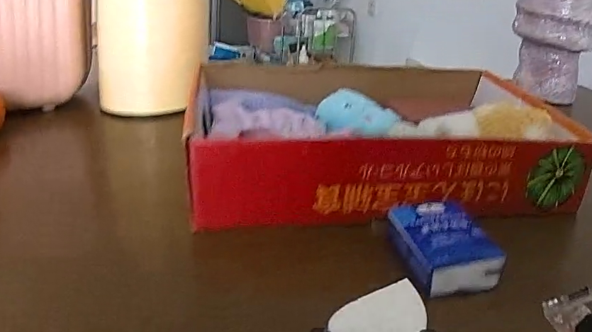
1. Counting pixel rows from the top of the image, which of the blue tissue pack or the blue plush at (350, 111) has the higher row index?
the blue tissue pack
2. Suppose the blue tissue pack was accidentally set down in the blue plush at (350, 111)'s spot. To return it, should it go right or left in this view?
right
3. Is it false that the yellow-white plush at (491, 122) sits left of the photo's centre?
yes
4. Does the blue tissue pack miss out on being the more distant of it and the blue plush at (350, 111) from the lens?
yes
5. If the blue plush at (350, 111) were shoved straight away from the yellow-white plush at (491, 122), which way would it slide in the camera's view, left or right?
left
